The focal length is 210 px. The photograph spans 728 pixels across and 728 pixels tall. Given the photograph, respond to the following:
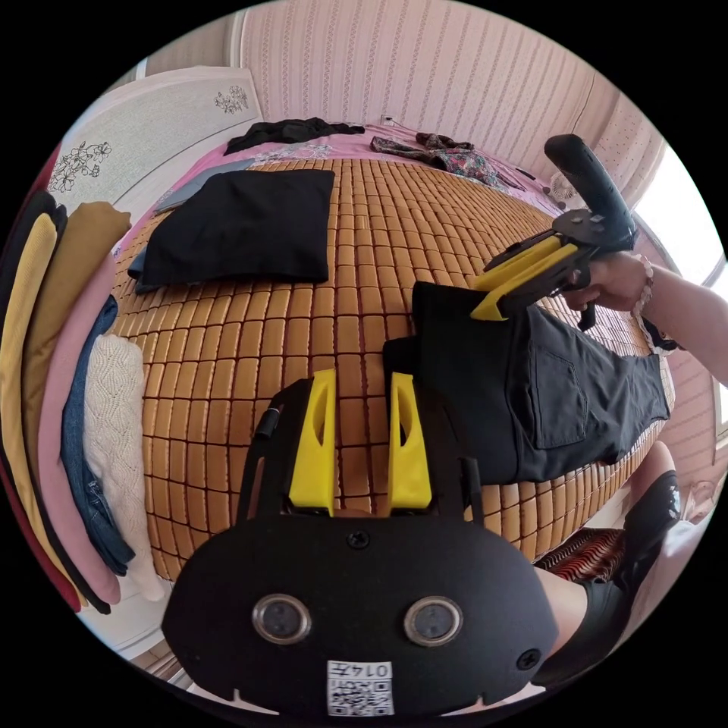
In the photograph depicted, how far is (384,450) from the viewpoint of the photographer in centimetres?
15.7

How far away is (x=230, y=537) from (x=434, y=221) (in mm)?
386

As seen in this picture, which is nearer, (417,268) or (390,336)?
(390,336)

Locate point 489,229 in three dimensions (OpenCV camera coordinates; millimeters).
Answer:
(217, -252, 293)

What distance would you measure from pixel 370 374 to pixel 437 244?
0.690 feet

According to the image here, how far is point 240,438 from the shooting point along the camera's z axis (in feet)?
0.480

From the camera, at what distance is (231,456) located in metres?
0.141

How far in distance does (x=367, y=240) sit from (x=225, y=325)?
0.191 meters

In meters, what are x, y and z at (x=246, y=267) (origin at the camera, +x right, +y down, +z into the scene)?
(-0.122, -0.105, 0.180)

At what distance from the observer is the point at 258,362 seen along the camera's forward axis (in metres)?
0.170

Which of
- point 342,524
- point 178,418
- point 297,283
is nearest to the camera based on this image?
point 342,524

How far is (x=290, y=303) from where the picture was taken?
19.3cm

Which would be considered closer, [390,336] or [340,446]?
[340,446]

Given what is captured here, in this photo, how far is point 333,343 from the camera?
182mm

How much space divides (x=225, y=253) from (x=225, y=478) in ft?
0.714

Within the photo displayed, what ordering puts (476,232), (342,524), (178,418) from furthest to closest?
1. (476,232)
2. (178,418)
3. (342,524)

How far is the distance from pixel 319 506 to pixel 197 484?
15.1 centimetres

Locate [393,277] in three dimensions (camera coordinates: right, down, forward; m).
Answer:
(0.027, -0.102, 0.217)

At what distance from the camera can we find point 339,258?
0.726 ft

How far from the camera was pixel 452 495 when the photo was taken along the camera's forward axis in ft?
0.202

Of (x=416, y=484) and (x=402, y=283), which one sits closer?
(x=416, y=484)

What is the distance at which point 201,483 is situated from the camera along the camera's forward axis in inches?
5.07

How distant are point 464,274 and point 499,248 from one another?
127 millimetres
